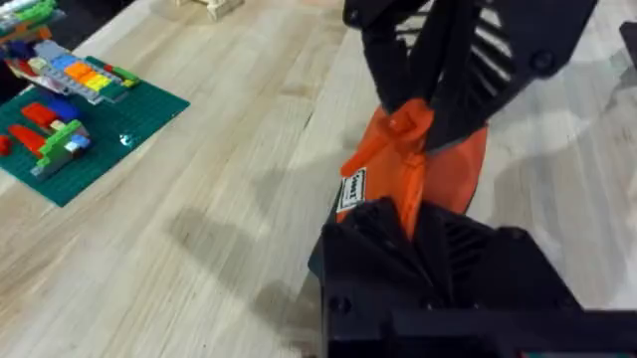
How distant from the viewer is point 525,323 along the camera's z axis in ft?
0.340

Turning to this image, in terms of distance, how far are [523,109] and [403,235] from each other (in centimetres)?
33.5

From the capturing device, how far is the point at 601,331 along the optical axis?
0.103 metres

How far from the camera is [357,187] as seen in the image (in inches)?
8.37

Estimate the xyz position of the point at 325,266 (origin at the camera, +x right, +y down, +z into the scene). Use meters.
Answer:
(0.004, 0.033, 0.142)

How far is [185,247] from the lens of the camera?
29.4 centimetres

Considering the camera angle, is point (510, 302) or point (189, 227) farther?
point (189, 227)

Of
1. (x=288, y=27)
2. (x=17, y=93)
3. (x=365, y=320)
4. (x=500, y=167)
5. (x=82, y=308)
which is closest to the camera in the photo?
(x=365, y=320)

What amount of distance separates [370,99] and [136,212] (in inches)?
10.56

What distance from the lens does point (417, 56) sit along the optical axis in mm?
156

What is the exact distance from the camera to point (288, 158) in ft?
1.165

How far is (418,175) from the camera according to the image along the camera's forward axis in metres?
0.182

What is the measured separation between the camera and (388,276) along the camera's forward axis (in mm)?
137

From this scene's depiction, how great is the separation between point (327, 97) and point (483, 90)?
28.3 cm

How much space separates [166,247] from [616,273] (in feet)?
1.194

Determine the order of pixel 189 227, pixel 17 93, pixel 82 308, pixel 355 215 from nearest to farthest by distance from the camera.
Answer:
1. pixel 355 215
2. pixel 82 308
3. pixel 189 227
4. pixel 17 93

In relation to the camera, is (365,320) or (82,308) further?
(82,308)

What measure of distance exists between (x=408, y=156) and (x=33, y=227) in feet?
1.012

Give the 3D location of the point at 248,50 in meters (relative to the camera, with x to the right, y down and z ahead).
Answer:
(-0.086, -0.170, 0.466)

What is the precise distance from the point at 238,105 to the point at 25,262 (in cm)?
23.4

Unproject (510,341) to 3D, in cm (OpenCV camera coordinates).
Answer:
(5.5, 4.5, 10.2)

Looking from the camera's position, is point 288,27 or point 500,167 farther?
point 288,27

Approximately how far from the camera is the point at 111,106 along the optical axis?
15.18 inches
